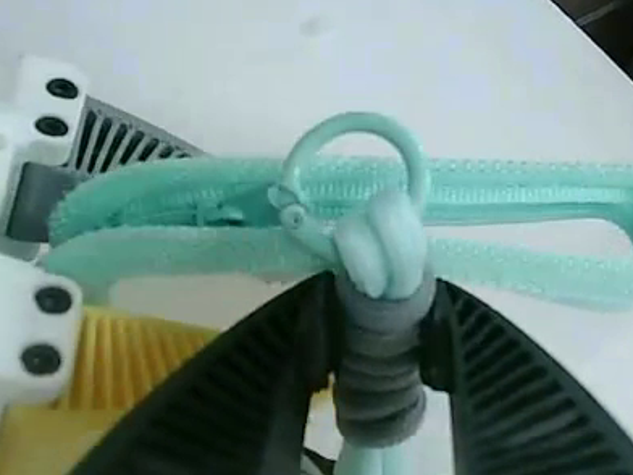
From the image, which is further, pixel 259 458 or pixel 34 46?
pixel 34 46

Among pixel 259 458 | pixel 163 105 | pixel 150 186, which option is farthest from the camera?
pixel 163 105

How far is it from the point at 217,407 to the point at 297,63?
1.181 feet

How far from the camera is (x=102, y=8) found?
432mm

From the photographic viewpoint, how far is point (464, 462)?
9.2 cm

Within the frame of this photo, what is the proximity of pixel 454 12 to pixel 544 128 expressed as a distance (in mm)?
114

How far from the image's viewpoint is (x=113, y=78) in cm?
40.5

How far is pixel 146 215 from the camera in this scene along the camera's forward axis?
0.543 feet

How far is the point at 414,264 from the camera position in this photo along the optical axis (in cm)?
12.0

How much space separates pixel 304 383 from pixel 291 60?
0.347 metres

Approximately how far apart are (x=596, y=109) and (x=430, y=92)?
12.0cm

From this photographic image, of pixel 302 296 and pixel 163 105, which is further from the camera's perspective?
pixel 163 105

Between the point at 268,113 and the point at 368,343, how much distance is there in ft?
0.971

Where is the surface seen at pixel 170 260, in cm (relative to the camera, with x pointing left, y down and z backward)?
(2.9, 0.5, -15.5)

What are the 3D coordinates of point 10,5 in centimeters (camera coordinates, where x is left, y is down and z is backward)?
(16.8, -12.9, -42.0)

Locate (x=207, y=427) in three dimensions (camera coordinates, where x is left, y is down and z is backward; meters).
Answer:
(0.013, 0.024, -0.097)

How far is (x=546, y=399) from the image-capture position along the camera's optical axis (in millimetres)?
99

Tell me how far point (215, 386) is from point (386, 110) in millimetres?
342

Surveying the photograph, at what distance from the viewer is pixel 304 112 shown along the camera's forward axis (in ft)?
1.364

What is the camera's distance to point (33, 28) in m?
0.414

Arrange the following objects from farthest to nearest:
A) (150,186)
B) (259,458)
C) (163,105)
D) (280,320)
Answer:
(163,105), (150,186), (280,320), (259,458)

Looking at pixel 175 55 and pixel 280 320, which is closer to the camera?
pixel 280 320

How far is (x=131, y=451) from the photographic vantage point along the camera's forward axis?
9.3cm
